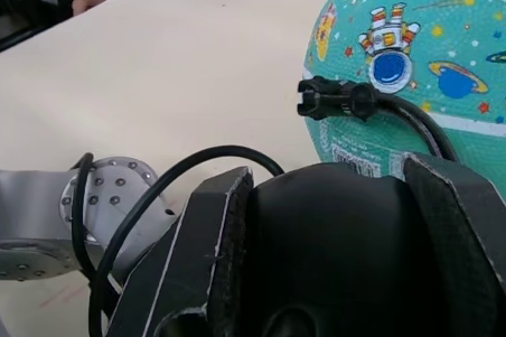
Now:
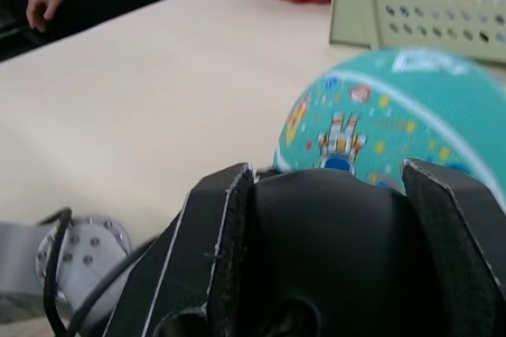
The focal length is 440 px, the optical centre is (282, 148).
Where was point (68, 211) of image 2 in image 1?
[89, 155]
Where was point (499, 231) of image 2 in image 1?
on the gripper
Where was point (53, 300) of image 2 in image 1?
[82, 244]
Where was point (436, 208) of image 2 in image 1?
on the gripper
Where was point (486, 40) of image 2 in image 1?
out of view
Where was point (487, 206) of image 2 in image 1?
on the gripper
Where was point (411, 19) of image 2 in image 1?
out of view
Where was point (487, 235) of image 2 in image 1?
on the gripper
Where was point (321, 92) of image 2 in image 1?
out of view
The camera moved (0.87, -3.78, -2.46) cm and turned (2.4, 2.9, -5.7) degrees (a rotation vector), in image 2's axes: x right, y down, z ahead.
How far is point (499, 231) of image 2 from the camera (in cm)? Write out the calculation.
Same point in image 1: it moves with the camera, so can't triangulate
Depth ≈ 6.3 cm
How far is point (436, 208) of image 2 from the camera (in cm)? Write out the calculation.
Same point in image 1: it moves with the camera, so can't triangulate
Depth ≈ 7.5 cm
